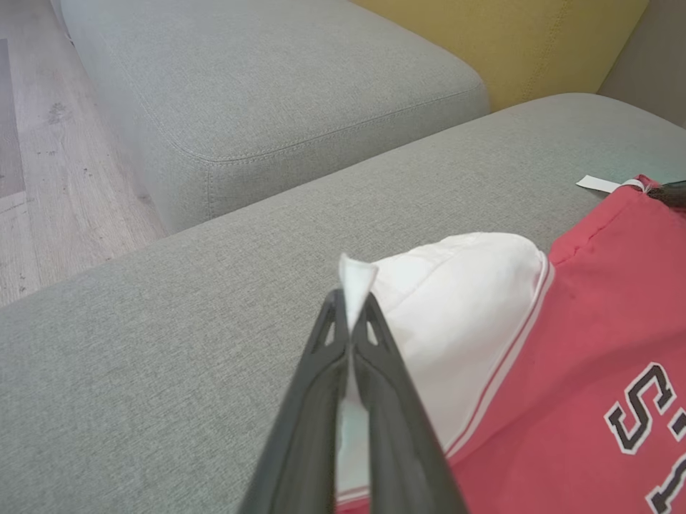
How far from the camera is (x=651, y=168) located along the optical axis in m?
0.373

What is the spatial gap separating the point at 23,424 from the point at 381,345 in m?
0.217

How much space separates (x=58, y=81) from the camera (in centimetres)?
121.0

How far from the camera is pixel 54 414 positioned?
7.16 inches

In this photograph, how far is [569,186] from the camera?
33.2cm

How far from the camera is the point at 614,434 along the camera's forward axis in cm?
17.1

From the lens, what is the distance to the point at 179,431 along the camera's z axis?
17.6 cm

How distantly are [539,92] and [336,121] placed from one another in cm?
42.3

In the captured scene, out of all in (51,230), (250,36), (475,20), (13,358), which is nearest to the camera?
(13,358)

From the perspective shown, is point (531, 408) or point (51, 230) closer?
point (531, 408)

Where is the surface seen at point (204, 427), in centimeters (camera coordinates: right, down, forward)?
(-7.3, 9.0, 17.8)

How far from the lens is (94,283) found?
25.5 centimetres

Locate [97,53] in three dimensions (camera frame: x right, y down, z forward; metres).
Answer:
(-0.456, -0.380, 0.649)

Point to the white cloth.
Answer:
[464,314]

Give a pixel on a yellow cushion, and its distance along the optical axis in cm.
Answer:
(520, 34), 59.0 cm

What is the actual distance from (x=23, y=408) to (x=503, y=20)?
78.8cm

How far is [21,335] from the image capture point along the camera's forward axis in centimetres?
22.1

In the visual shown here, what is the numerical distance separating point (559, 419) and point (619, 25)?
0.775 metres

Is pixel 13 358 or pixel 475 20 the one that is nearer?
pixel 13 358
